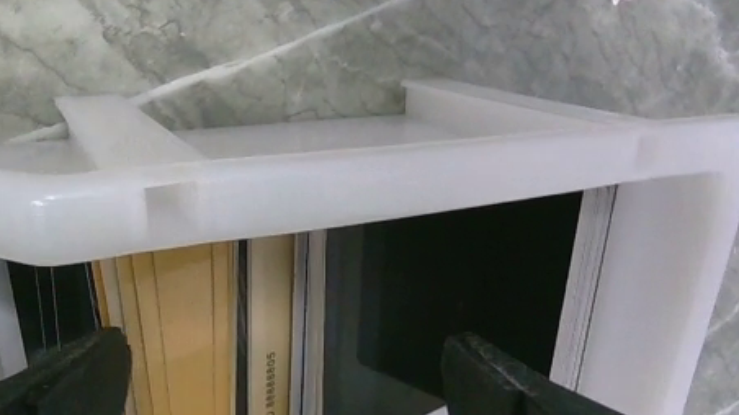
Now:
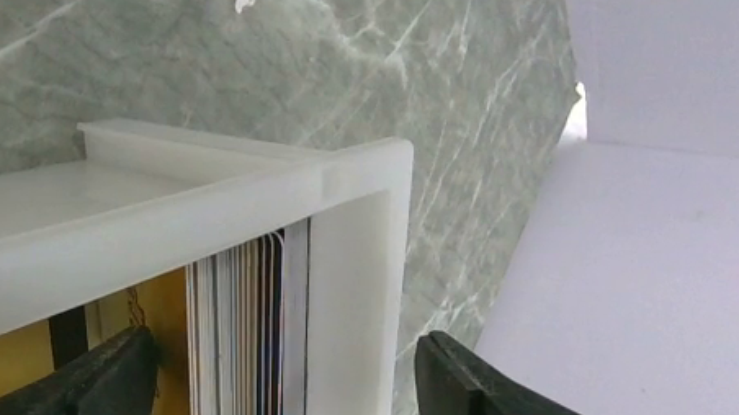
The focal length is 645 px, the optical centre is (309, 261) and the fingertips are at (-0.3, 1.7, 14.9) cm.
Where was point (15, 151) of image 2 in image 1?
[384, 87]
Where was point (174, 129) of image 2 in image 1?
[506, 93]
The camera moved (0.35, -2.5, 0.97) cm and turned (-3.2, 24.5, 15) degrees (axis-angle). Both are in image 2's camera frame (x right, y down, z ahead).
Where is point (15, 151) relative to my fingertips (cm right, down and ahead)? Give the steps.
Match in image 1: (384, 87)
Lens distortion: small
With the camera's turn undone = (384, 87) rotated by (3.2, -24.5, -15) degrees = (45, 59)
Shift in y = 59 - 151 = -92 px
Pixels from centre = 59 - 261 = -202 px
Depth = (focal length * move down - pixels from centre * move ahead) / shift = (645 * (-2.5) - (-202) * 0.97) / (-92) = (-1612.5 - (-195.94)) / (-92) = -1416.56 / (-92) = 15.4 cm
Right of the camera = (x - centre x) * depth / focal length = (15 - 309) * 15.4 / 645 = -7.0 cm
Down from the camera = (y - centre y) * depth / focal length = (151 - 261) * 15.4 / 645 = -2.6 cm
Offset = (right, down, depth) - fingertips = (-7.0, -2.6, 15.4) - (-0.3, 1.7, 14.9) = (-6.7, -4.3, 0.5) cm
Would closing now pinch that exact spot? no
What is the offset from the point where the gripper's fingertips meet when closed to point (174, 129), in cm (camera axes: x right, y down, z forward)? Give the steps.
Match in image 1: (506, 93)
Lens distortion: small
With the camera's turn undone = (506, 93) rotated by (3.2, -24.5, -15) degrees = (173, 49)
Shift in y = 49 - 129 = -80 px
Pixels from centre = 49 - 261 = -212 px
Depth = (focal length * move down - pixels from centre * move ahead) / shift = (645 * (-2.5) - (-212) * 0.97) / (-80) = (-1612.5 - (-205.64)) / (-80) = -1406.86 / (-80) = 17.6 cm
Right of the camera = (x - centre x) * depth / focal length = (174 - 309) * 17.6 / 645 = -3.7 cm
Down from the camera = (y - centre y) * depth / focal length = (129 - 261) * 17.6 / 645 = -3.6 cm
Offset = (right, down, depth) - fingertips = (-3.7, -3.6, 17.6) - (-0.3, 1.7, 14.9) = (-3.4, -5.3, 2.7) cm
Would closing now pinch that exact spot? no
